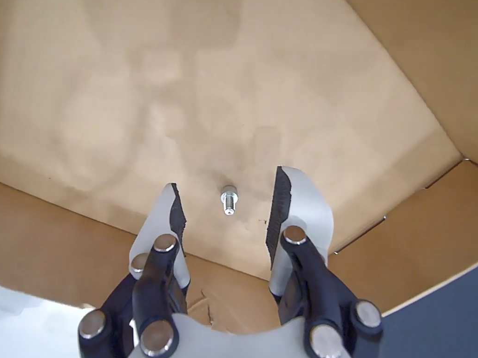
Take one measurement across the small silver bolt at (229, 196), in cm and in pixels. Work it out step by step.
True span ≈ 2.1 cm
Opposite edges: (229, 185), (229, 215)
Apparent span = 215 − 185 = 30 px
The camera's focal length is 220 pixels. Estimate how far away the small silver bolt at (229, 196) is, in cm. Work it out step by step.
Distance from the camera = focal length × true span ÷ apparent span = 220 × 2.1 ÷ 30 = 15.4 cm
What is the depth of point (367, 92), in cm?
12.3
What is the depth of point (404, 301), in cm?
15.0
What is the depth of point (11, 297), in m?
0.22
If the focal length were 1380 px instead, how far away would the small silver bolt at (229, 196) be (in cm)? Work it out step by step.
Distance from the camera = focal length × true span ÷ apparent span = 1380 × 2.1 ÷ 30 = 96.6 cm
